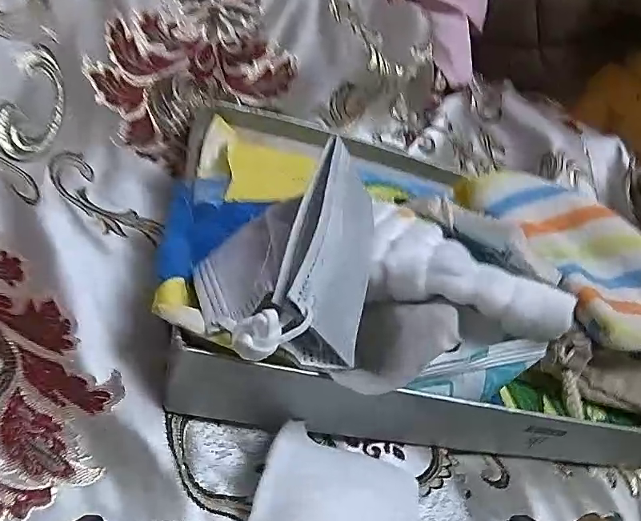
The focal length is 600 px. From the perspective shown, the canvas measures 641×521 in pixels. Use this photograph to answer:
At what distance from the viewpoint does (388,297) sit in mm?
245

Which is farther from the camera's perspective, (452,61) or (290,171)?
(452,61)

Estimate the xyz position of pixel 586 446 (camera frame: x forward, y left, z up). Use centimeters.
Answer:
(26.7, -13.4, -8.8)

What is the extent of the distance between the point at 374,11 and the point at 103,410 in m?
0.454

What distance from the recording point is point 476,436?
250mm

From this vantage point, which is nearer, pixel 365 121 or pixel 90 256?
pixel 90 256

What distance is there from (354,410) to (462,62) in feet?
1.801

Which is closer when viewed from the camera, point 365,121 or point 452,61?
point 365,121

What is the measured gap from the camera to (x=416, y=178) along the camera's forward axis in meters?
0.465

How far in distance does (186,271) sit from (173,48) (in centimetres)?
23.3

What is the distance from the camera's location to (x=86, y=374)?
0.703 feet

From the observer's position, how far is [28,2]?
1.049 feet

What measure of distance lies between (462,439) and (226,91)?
12.10 inches

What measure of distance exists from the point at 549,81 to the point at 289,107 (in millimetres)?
424

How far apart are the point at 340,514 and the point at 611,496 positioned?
0.173 metres

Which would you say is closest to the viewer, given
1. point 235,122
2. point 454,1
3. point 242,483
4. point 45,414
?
point 45,414

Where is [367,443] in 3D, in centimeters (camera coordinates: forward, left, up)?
(24.3, -2.0, -7.6)

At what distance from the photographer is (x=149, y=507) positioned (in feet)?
0.602

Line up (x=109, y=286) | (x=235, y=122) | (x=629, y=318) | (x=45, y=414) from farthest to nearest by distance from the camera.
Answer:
(x=235, y=122) > (x=629, y=318) > (x=109, y=286) > (x=45, y=414)

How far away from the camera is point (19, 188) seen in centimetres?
28.5

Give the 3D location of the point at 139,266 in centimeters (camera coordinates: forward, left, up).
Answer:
(28.7, 8.9, -0.1)

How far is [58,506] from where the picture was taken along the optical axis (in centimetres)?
16.0

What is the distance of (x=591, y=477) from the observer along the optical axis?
0.282m
